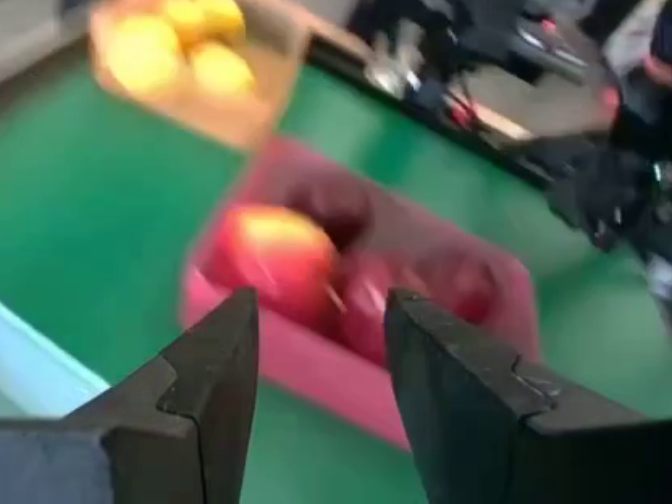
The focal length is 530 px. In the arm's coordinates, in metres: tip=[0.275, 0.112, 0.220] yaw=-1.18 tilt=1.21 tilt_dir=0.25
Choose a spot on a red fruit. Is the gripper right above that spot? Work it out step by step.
Red fruit: pixel (273, 256)
Going straight down, the gripper lands: below the picture
Offset right in the picture ≈ 0.045 m
Offset up in the picture ≈ 0.171 m
Picture right, in the arm's axes = (cos(yaw), sin(yaw)) = (cos(-1.18), sin(-1.18)) = (0.381, -0.925)
Picture up, in the arm's axes = (-sin(yaw), cos(yaw)) = (0.925, 0.381)
Move = offset right × picture right + offset up × picture up = 0.045 × (0.381, -0.925) + 0.171 × (0.925, 0.381) = (0.175, 0.024) m
Target = tip + move = (0.275, 0.112) + (0.175, 0.024) = (0.450, 0.136) m
Distance to move = √(0.175² + 0.024²) = 0.177 m
Lined up (within 0.02 m)? 0.177 ≥ 0.02, so no
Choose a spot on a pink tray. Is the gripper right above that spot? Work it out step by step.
Pink tray: pixel (309, 364)
Going straight down, the gripper lands: below the picture
Offset right in the picture ≈ 0.078 m
Offset up in the picture ≈ 0.111 m
Picture right, in the arm's axes = (cos(yaw), sin(yaw)) = (cos(-1.18), sin(-1.18)) = (0.381, -0.925)
Picture up, in the arm's axes = (-sin(yaw), cos(yaw)) = (0.925, 0.381)
Move = offset right × picture right + offset up × picture up = 0.078 × (0.381, -0.925) + 0.111 × (0.925, 0.381) = (0.132, -0.030) m
Target = tip + move = (0.275, 0.112) + (0.132, -0.030) = (0.407, 0.082) m
Distance to move = √(0.132² + (-0.030)²) = 0.135 m
Lined up (within 0.02 m)? 0.135 ≥ 0.02, so no
